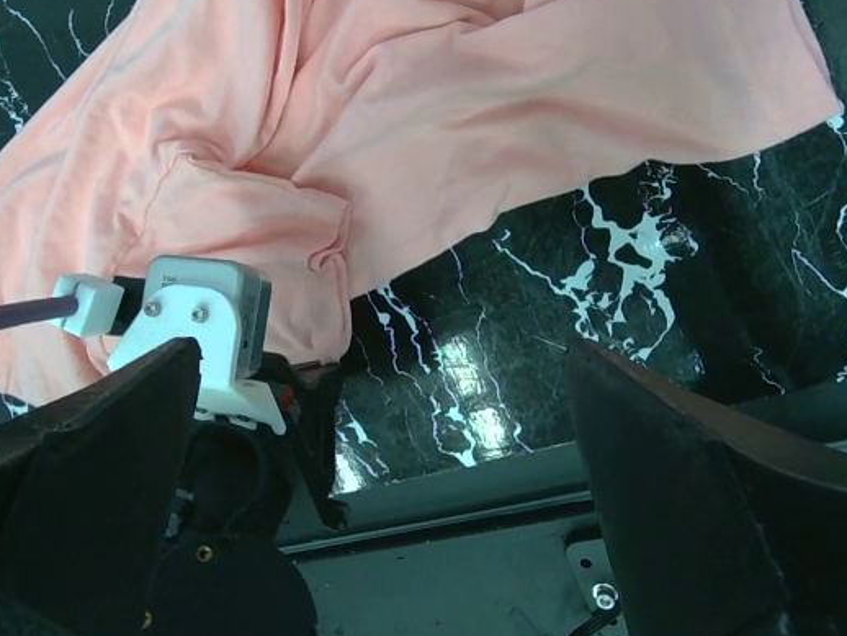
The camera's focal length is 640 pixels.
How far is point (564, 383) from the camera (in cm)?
34.2
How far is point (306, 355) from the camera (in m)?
0.39
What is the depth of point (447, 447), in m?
0.38
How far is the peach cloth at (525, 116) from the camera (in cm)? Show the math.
Real size ≈ 43.4 cm
Edges: (35, 116), (828, 116)
Size in pixels = 828 - 35 = 793 px
Distance from the camera = focal length × real size / size in pixels = 640 × 43.4 / 793 = 35.0 cm
